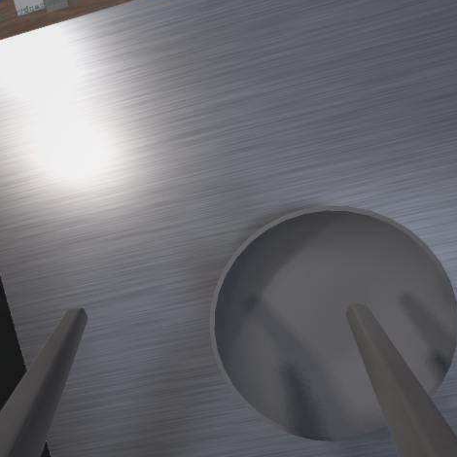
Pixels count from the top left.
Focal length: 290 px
**I need to line up with the bowl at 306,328. How far sideways in cm? Roughly is fine. Number only. Count left as positive.**
-7

**Need the left-right offset of the surface at 443,138 wrt the fingertips. Answer in cm. Roughly is fine. Number only. Count left as positive.**
-16

**how far sideways is the surface at 358,415 from the tool tip
Answer in cm. Roughly is fine. Number only. Count left as positive.**
-9

**Robot self-check: advance 10 centimeters in gripper direction; still short of the bowl?**
no

**remaining gripper advance to the surface at 443,138 in cm? Roughly is fine. Number only.**
12

